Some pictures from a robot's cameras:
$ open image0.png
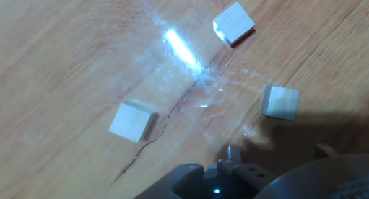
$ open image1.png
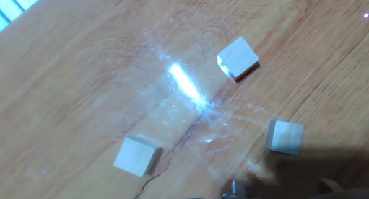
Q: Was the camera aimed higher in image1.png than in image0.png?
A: yes
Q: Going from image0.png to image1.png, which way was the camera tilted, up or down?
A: up
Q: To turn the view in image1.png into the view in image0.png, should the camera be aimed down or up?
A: down
